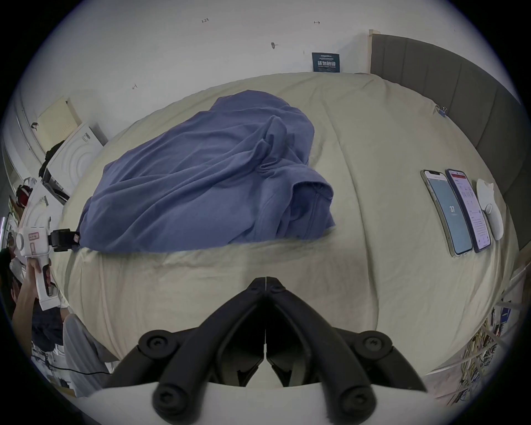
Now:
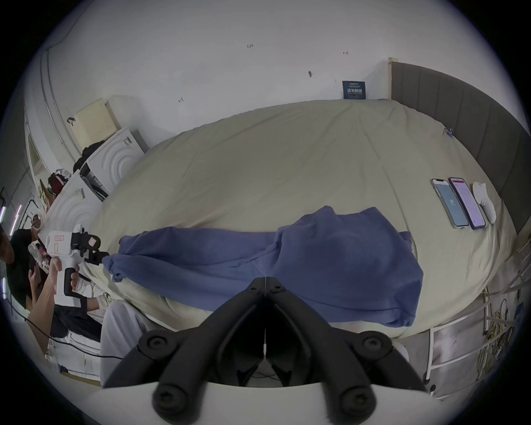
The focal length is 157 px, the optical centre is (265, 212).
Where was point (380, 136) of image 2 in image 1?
[346, 106]
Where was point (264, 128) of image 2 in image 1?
[200, 108]
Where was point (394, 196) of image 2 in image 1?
[355, 201]
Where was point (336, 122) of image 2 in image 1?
[287, 93]
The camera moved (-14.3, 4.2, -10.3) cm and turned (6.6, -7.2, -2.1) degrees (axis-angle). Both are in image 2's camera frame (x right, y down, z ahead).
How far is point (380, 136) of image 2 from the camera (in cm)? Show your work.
Same point in image 1: (346, 106)
Lens distortion: too large to triangulate
Depth by eye ≈ 38.0 cm
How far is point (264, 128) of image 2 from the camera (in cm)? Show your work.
Same point in image 1: (200, 108)
Lens distortion: too large to triangulate
Depth by eye ≈ 58.1 cm
